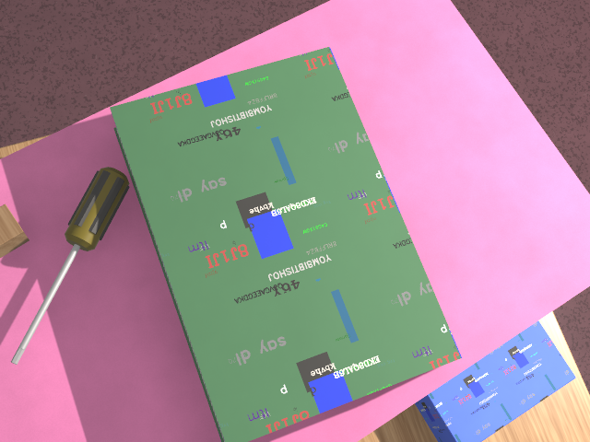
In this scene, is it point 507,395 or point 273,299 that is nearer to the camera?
point 273,299

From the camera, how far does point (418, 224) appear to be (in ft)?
1.859

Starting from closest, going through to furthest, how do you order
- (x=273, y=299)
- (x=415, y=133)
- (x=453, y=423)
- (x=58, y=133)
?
1. (x=273, y=299)
2. (x=58, y=133)
3. (x=415, y=133)
4. (x=453, y=423)

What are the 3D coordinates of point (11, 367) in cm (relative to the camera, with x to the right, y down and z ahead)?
(-17.8, 9.2, 50.0)

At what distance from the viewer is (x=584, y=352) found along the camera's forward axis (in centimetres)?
194.1

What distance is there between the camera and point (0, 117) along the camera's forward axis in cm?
190.6

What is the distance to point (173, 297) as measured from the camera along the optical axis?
0.526m

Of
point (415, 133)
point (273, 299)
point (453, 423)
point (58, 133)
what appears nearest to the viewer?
point (273, 299)

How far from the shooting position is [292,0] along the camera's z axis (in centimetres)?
211.3

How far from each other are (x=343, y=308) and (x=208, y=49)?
1630mm

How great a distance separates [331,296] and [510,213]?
162 mm

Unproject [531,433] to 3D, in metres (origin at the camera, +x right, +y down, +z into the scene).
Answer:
(0.282, 0.254, 0.949)

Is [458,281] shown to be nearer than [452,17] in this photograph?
Yes

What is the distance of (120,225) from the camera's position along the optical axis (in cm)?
53.6

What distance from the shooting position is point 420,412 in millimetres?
933

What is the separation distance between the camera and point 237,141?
1.732 feet

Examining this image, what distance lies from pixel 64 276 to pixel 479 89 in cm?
33.3

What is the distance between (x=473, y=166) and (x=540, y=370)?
16.29 inches

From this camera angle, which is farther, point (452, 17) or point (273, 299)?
point (452, 17)

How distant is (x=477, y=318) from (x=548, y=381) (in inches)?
16.01

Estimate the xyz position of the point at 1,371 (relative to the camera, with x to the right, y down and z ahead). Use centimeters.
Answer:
(-18.4, 9.4, 49.8)

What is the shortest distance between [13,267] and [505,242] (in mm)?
340

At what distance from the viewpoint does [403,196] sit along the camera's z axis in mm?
571
